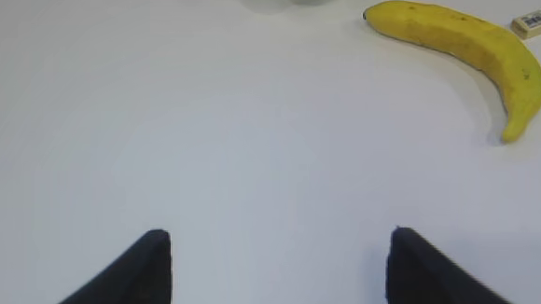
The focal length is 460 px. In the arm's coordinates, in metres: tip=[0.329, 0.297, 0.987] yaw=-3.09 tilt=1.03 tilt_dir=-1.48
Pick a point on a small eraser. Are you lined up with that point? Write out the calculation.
Small eraser: pixel (533, 21)
Going straight down, the gripper lands: below the image
Error right in the image ≈ 0.242 m
Error up in the image ≈ 0.325 m
Image right, in the arm's axes = (cos(yaw), sin(yaw)) = (cos(-3.09), sin(-3.09)) = (-0.999, -0.052)
Image up, in the arm's axes = (-sin(yaw), cos(yaw)) = (0.052, -0.999)
Move = error right × image right + error up × image up = 0.242 × (-0.999, -0.052) + 0.325 × (0.052, -0.999) = (-0.225, -0.337) m
Goal = tip + move = (0.329, 0.297) + (-0.225, -0.337) = (0.104, -0.040) m
Length of the move = √((-0.225)² + (-0.337)²) = 0.405 m
Lined up (within 0.02 m)? 0.405 ≥ 0.02, so no
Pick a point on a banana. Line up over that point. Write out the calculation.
Banana: pixel (465, 42)
Going straight down, the gripper lands: below the image
Error right in the image ≈ 0.165 m
Error up in the image ≈ 0.288 m
Image right, in the arm's axes = (cos(yaw), sin(yaw)) = (cos(-3.09), sin(-3.09)) = (-0.999, -0.052)
Image up, in the arm's axes = (-sin(yaw), cos(yaw)) = (0.052, -0.999)
Move = error right × image right + error up × image up = 0.165 × (-0.999, -0.052) + 0.288 × (0.052, -0.999) = (-0.150, -0.296) m
Goal = tip + move = (0.329, 0.297) + (-0.150, -0.296) = (0.179, 0.001) m
Length of the move = √((-0.150)² + (-0.296)²) = 0.332 m
Lined up before moving (within 0.02 m)? 0.332 ≥ 0.02, so no
